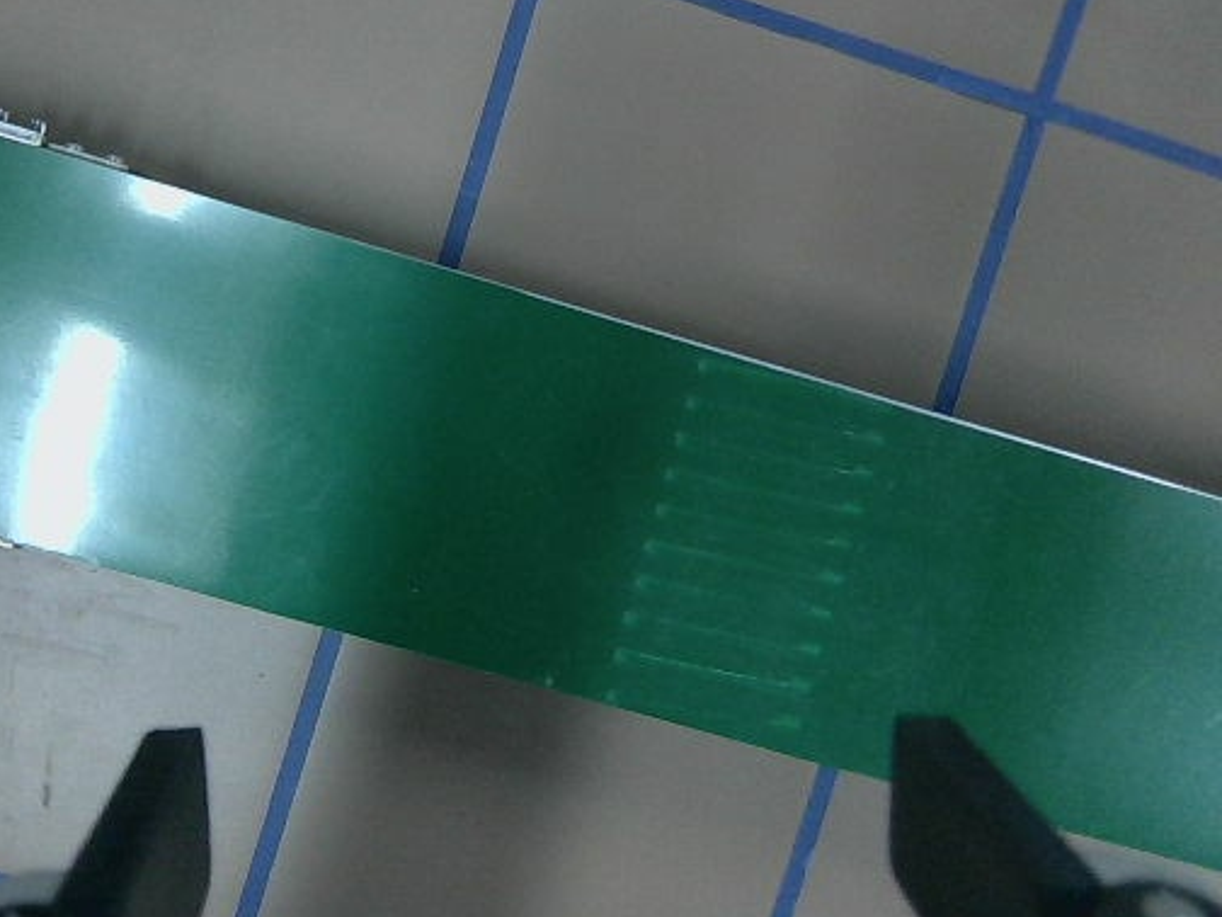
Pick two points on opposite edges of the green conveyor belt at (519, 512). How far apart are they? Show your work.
Actual size ≈ 14.4 cm
Endpoints: (479, 664), (573, 308)
Size in the image = √((573 - 479)² + (664 - 308)²) = 368 px
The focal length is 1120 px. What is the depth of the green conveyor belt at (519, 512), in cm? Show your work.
Distance from the camera = focal length · actual size / size in the image = 1120 · 14.4 / 368 = 43.8 cm
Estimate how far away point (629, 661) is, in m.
0.442
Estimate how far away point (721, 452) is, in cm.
44.2
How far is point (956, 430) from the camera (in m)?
0.447
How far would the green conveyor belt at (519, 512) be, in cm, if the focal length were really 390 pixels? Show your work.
Distance from the camera = focal length · actual size / size in the image = 390 · 14.4 / 368 = 15.3 cm
